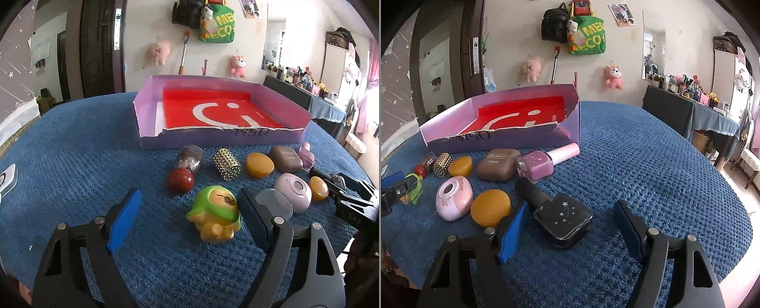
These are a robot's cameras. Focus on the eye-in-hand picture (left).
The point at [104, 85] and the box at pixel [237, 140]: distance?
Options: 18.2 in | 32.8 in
32.8 in
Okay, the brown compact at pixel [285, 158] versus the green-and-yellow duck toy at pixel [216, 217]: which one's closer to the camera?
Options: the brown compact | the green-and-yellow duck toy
the green-and-yellow duck toy
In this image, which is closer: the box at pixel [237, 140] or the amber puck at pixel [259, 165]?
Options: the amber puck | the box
the amber puck
